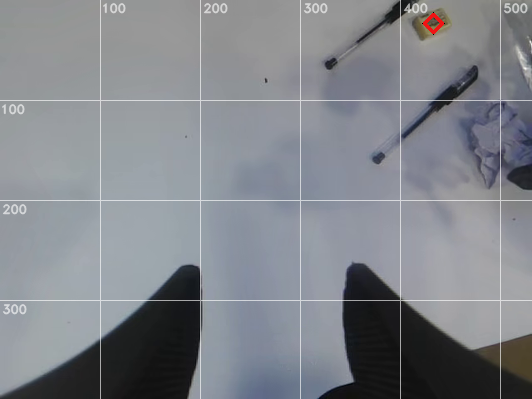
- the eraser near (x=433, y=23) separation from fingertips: 0.380 m.
